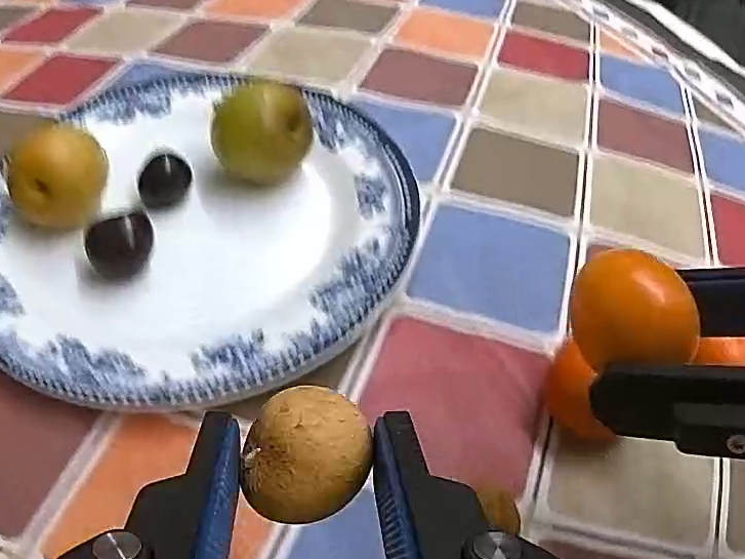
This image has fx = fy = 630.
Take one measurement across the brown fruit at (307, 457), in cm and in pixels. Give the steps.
Real span ≈ 2.7 cm
Opposite edges: (307, 385), (307, 524)
Apparent span = 524 − 385 = 139 px
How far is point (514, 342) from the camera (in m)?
0.24
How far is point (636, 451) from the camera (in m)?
0.21
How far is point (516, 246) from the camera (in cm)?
28.1
